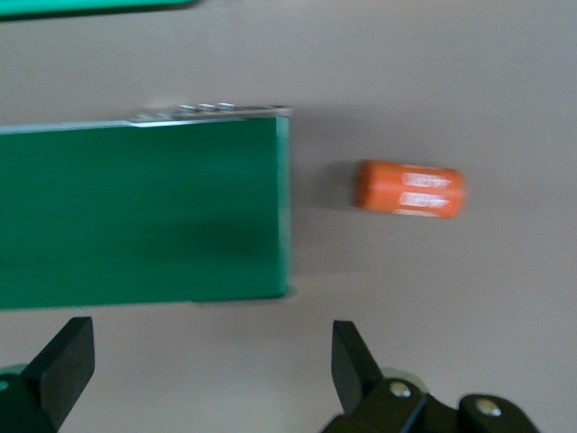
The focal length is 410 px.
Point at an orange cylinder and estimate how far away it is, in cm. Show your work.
Position in the image: (411, 188)
Edges: (356, 184), (466, 195)
Size in the image = √((466 - 356)² + (195 - 184)²) = 111 px
Physical size ≈ 9.3 cm
Distance from the camera = focal length × physical size / size in the image = 410 × 9.3 / 111 = 34.4 cm
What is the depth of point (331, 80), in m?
0.349
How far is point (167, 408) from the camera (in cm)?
46.1
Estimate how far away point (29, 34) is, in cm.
33.5
